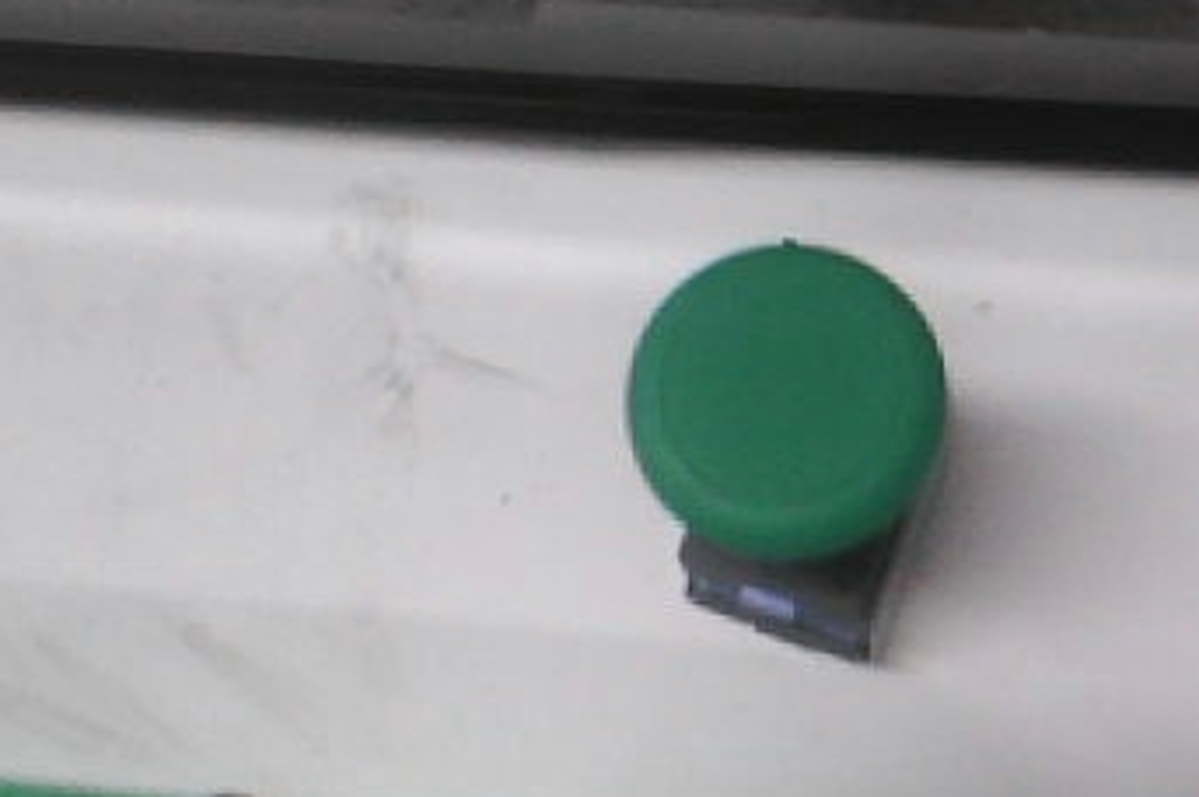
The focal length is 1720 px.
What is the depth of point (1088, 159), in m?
0.29
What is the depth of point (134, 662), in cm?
26.7
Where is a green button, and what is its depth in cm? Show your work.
Pixel: (784, 407)
Opposite edges: (630, 400), (945, 400)
Size in pixels = 945 - 630 = 315 px
Actual size ≈ 3.7 cm
Depth = focal length · actual size / size in pixels = 1720 · 3.7 / 315 = 20.2 cm
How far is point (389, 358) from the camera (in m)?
0.28
